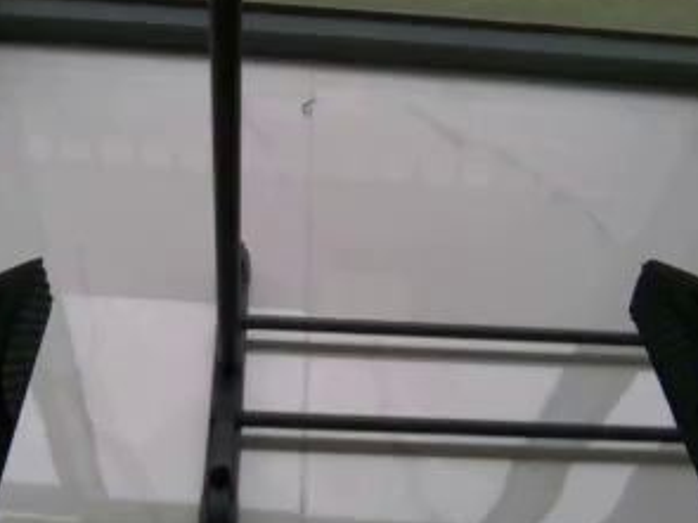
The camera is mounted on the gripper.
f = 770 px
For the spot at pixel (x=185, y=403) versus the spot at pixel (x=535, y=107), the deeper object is the spot at pixel (x=535, y=107).
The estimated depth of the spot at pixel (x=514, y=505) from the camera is 85.8 cm.
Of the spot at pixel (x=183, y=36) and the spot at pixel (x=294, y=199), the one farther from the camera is the spot at pixel (x=183, y=36).
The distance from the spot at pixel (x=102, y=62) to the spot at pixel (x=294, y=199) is 48.2 cm.
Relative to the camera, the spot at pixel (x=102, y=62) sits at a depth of 135.6 cm.
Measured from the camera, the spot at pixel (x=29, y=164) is 115.1 cm away.
